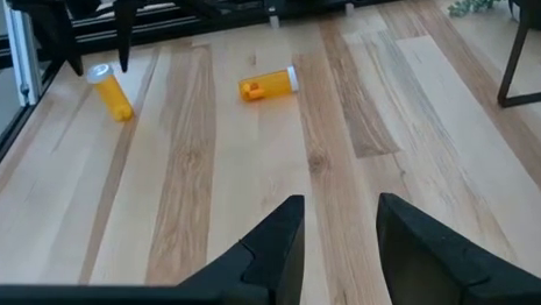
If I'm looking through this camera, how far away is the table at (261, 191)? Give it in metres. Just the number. 0.330
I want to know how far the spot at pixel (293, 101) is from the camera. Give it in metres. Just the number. 0.409
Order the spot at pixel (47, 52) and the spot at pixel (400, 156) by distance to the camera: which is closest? spot at pixel (400, 156)
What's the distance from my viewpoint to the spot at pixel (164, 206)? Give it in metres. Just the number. 0.339
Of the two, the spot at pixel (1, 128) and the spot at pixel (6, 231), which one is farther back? spot at pixel (1, 128)
